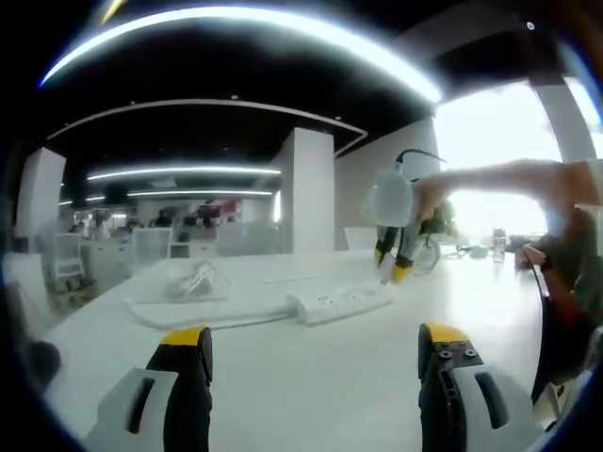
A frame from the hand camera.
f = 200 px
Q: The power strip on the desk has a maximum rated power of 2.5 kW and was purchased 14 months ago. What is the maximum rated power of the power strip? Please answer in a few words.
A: 2.5 kW
Q: I want the depth gap: how far behind the power strip at (x=337, y=303) is the point at (x=453, y=123)?
A: 1.32 meters.
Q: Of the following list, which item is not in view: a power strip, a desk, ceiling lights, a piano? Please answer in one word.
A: Piano
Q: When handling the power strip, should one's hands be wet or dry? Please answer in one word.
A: Dry
Q: Which has the larger depth value, the point at (x=236, y=155) or the point at (x=310, y=209)?
A: The point at (x=236, y=155) is farther.
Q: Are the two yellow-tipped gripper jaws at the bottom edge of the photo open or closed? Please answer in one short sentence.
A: The gripper jaws are open.
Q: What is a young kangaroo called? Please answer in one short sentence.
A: A young kangaroo is called a joey.
Q: Give me the range from the camera to the point at (x=385, y=98).
A: Estimated at 2.04 meters.
